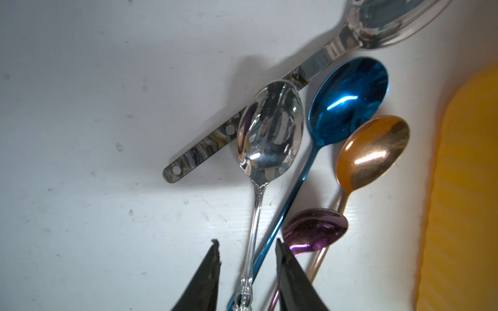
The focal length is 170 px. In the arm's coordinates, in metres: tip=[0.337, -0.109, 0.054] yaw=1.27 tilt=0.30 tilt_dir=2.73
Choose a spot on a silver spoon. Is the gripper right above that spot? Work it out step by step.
Silver spoon: at (272, 120)
Where the gripper would land: (246, 211)
Gap right in the image ≈ 0.014 m
Gap up in the image ≈ 0.065 m
Image right, in the arm's axes = (cos(yaw), sin(yaw)) = (cos(1.27), sin(1.27)) = (0.296, 0.955)
Image up, in the arm's axes = (-sin(yaw), cos(yaw)) = (-0.955, 0.296)
Move = gap right * image right + gap up * image up = 0.014 * (0.296, 0.955) + 0.065 * (-0.955, 0.296) = (-0.058, 0.033) m
Goal = tip + move = (0.337, -0.109) + (-0.058, 0.033) = (0.279, -0.076) m
Distance to move = sqrt((-0.058)^2 + 0.033^2) = 0.067 m
Lined up (within 0.02 m)? 0.067 >= 0.02, so no
